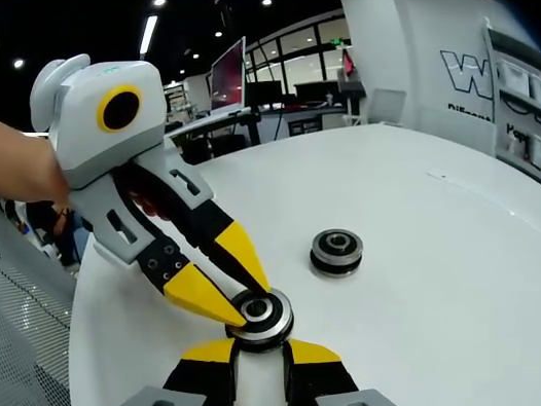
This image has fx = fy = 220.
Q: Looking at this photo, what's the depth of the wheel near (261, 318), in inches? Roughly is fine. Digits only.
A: 4
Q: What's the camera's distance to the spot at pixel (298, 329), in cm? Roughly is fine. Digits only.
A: 12
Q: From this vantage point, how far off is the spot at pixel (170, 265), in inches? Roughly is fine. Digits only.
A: 4
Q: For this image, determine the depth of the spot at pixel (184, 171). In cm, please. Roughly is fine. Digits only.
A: 14
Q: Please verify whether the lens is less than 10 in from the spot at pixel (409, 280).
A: Yep
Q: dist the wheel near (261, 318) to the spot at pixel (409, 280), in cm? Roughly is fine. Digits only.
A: 12
